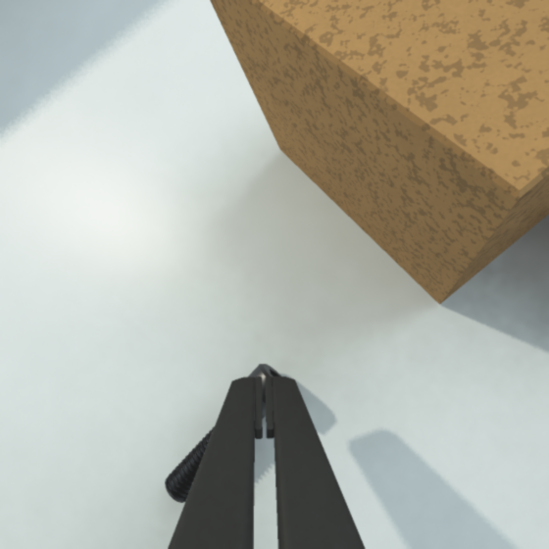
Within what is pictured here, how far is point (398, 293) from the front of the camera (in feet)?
0.465

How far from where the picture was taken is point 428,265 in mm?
112

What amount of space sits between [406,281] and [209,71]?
16.2 cm

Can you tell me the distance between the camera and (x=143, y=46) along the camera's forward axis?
227 mm

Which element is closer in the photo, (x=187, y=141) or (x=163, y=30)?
(x=187, y=141)

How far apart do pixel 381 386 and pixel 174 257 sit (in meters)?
0.112

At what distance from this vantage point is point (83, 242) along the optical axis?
0.198 meters

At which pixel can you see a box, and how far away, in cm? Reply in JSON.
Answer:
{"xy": [410, 118], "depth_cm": 6.3}

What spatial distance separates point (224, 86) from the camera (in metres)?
0.198

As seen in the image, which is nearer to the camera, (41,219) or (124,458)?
(124,458)

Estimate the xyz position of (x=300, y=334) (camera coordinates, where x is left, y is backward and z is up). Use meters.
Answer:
(-0.011, -0.149, -0.025)

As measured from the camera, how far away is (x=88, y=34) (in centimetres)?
24.8

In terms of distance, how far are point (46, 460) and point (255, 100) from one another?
0.676 ft

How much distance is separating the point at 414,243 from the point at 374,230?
0.029 m

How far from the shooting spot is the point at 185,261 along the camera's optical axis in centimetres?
17.5

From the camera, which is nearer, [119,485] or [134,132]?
[119,485]

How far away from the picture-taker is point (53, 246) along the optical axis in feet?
0.669

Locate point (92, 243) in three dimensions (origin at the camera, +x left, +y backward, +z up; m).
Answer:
(0.100, -0.196, 0.017)
